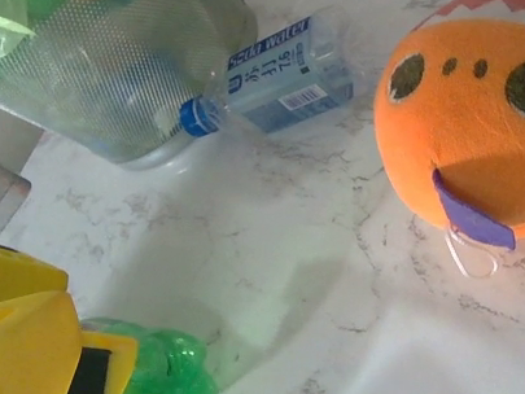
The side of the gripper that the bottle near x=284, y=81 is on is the left.
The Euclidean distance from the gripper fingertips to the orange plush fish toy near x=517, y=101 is 124 millimeters.
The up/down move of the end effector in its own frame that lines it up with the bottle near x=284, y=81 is 44 millimeters down.
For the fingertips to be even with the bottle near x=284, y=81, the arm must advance 254 millimeters.
